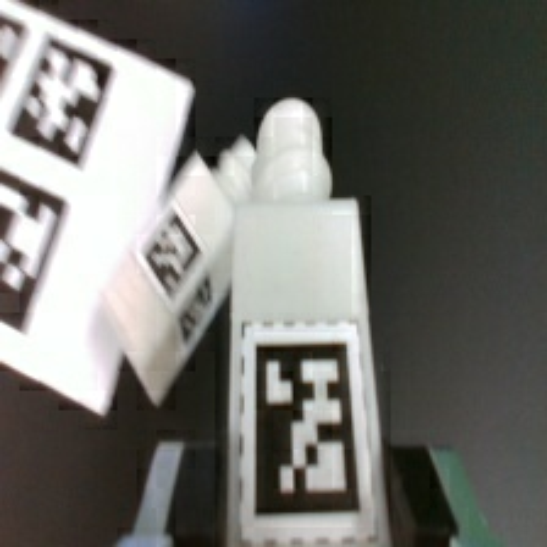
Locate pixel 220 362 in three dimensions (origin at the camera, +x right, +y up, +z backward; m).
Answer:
(-0.031, -0.029, -0.209)

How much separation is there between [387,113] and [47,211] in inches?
8.56

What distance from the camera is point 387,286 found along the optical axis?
23.0 centimetres

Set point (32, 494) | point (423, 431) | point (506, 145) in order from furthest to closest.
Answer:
point (506, 145), point (423, 431), point (32, 494)

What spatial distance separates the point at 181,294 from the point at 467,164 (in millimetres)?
195

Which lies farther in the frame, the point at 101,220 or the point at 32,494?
the point at 101,220

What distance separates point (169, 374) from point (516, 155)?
0.242 m

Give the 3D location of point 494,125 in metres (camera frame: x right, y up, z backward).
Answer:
(0.152, 0.057, -0.272)

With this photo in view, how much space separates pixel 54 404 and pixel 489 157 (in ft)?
0.912

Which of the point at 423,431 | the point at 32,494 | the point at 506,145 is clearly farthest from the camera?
the point at 506,145

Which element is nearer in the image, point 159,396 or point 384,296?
point 159,396

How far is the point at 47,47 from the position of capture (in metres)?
0.259

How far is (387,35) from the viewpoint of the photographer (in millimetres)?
288

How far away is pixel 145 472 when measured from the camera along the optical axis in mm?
191

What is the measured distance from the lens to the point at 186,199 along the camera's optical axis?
20.0cm

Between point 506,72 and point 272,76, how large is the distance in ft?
0.576

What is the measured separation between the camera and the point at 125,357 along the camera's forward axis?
20.5 centimetres

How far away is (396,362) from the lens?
21.8 cm

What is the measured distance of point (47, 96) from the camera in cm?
24.8

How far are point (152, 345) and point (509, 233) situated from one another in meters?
0.220

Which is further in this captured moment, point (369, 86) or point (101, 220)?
point (369, 86)

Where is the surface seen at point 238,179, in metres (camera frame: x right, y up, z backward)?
(-0.022, 0.028, -0.212)

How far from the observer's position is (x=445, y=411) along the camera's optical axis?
21.2 centimetres
